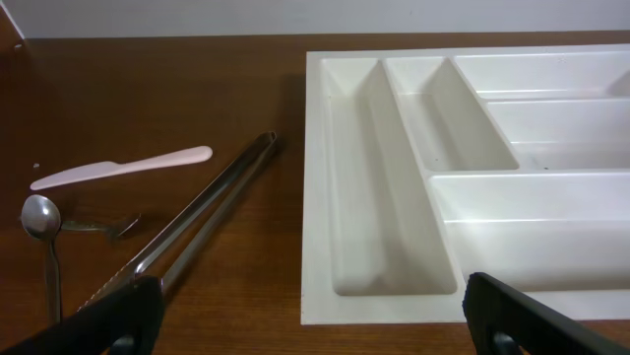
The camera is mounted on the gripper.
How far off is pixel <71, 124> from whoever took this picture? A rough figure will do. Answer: 39 cm.
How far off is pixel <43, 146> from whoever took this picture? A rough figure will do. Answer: 36 cm.
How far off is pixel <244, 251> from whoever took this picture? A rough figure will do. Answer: 26 cm.
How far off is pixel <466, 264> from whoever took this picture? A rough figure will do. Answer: 25 cm.
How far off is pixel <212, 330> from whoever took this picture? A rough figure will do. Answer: 22 cm.
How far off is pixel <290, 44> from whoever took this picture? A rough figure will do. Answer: 54 cm.
